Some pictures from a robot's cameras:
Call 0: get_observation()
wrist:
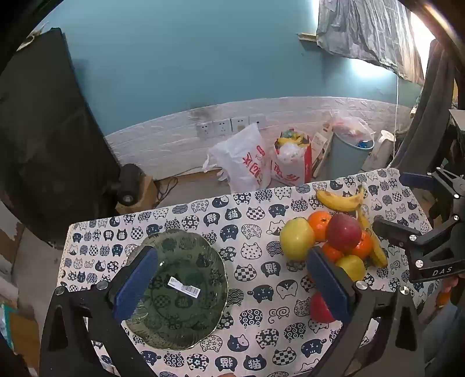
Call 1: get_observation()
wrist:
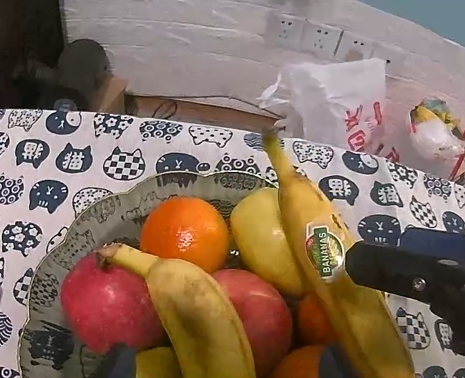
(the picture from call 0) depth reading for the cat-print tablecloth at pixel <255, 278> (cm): 29.9
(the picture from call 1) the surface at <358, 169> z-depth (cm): 33.9
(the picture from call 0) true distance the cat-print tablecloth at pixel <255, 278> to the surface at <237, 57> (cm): 76.5
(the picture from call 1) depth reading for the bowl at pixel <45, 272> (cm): 20.7
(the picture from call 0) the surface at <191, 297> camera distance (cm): 30.4
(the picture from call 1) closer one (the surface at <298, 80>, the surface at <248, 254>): surface at <248, 254>
